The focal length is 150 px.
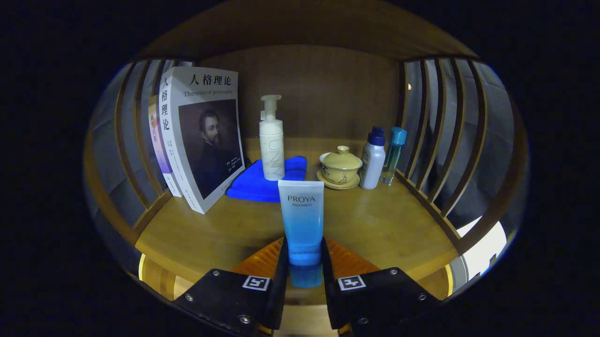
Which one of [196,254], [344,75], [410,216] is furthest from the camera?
[344,75]

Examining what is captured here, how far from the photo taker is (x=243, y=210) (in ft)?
0.75

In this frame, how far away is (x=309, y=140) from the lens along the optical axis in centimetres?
35.5

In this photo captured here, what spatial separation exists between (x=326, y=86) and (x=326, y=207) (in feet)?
0.94

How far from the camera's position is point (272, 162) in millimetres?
268

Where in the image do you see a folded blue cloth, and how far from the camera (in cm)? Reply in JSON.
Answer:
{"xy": [262, 182], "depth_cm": 26.7}

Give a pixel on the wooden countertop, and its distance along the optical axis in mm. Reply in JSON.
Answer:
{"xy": [384, 229], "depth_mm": 194}

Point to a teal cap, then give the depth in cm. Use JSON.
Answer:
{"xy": [398, 135], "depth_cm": 24.8}

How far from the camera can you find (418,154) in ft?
0.84

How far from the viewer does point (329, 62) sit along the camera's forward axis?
0.24 metres

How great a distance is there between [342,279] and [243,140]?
367mm

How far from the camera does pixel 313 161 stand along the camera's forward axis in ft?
1.25

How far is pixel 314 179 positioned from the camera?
0.32 meters

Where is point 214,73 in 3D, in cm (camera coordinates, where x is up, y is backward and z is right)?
(18.3, -15.6, -14.1)

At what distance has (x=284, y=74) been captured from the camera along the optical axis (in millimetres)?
263

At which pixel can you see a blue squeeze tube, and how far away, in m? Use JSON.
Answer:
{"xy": [302, 224], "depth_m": 0.122}

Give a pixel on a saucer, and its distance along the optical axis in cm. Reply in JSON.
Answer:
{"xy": [338, 186], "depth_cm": 27.3}

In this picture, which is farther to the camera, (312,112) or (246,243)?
(312,112)

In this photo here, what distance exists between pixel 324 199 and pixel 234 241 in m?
0.17

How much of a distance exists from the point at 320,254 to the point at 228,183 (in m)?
0.23

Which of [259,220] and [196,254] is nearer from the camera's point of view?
[196,254]

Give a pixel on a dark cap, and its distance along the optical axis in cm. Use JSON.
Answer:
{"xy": [377, 138], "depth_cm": 23.7}

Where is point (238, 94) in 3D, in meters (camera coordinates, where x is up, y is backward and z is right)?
(0.210, -0.282, -0.150)
